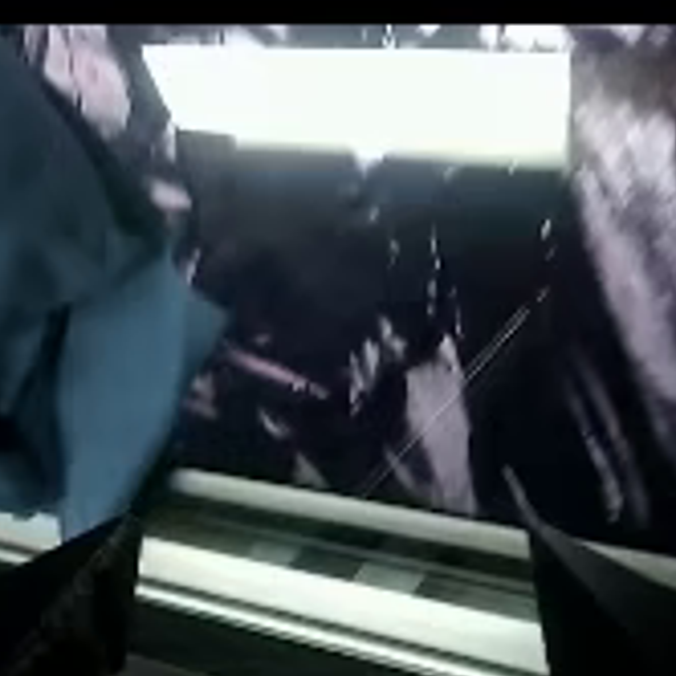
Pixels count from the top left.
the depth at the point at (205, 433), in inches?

The point at (205, 433) sits about 16.4 inches away.

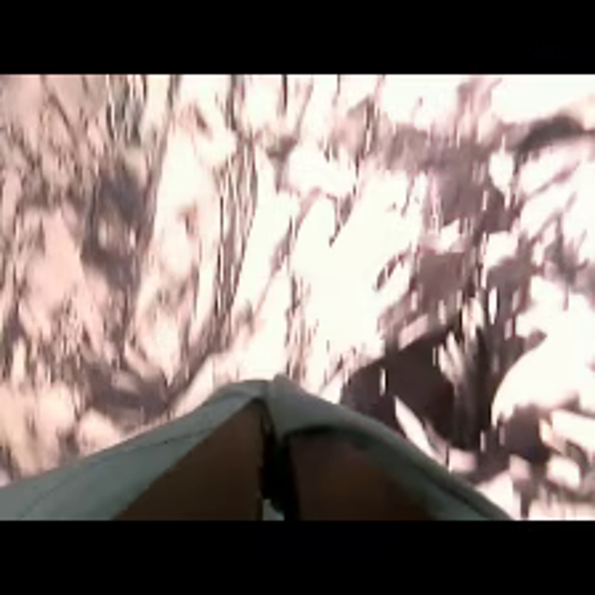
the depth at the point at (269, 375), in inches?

The point at (269, 375) sits about 11.9 inches away.

